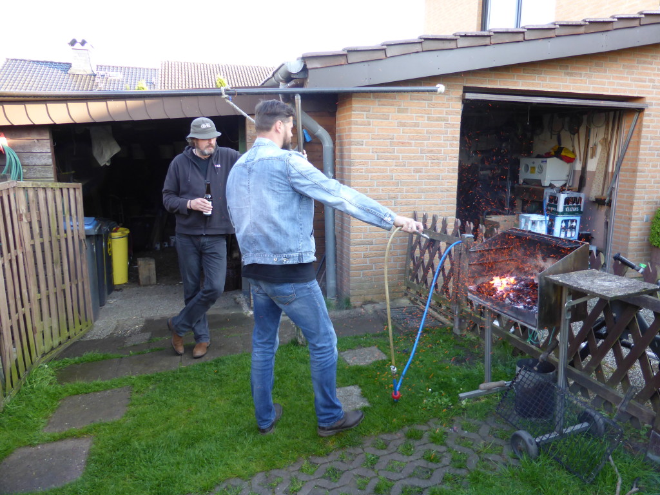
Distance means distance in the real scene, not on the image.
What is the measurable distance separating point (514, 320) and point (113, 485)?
2558mm

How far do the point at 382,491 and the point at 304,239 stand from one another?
4.71 ft

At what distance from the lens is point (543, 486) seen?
94.8 inches

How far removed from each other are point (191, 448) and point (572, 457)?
2.22 m

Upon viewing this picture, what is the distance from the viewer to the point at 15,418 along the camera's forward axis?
313 centimetres

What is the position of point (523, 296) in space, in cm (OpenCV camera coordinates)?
(142, 36, 333)

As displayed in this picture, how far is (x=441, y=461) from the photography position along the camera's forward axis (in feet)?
8.73

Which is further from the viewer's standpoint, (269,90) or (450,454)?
(269,90)

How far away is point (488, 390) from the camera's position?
127 inches

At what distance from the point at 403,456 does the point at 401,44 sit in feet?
13.1

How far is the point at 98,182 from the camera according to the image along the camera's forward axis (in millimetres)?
9438

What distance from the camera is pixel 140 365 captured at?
400 cm

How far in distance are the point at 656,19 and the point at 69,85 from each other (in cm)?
2707

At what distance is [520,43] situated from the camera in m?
5.20

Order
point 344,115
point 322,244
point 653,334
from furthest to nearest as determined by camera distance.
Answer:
1. point 322,244
2. point 344,115
3. point 653,334

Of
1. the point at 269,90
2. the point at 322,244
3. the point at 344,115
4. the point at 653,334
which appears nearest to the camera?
the point at 653,334

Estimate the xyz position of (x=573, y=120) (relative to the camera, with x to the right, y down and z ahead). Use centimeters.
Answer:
(423, -221, 787)

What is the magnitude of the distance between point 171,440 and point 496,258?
2.72 metres

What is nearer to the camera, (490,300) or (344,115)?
(490,300)

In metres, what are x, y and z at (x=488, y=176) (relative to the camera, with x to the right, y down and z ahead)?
(3.18, -1.43, 9.10)

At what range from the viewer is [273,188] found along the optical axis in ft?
8.20

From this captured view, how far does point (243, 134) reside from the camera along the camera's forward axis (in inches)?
236

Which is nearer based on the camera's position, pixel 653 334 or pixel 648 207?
pixel 653 334
